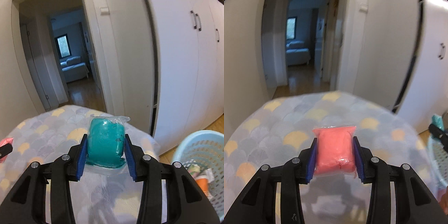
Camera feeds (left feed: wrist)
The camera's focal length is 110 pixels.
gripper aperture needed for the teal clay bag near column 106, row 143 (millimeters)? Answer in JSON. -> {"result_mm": 40}
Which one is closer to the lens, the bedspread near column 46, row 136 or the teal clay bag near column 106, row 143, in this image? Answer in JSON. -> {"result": "teal clay bag"}
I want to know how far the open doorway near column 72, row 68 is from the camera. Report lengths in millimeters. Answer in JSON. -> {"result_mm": 3286}
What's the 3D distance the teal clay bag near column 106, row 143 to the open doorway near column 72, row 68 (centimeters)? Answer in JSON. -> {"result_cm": 370.4}
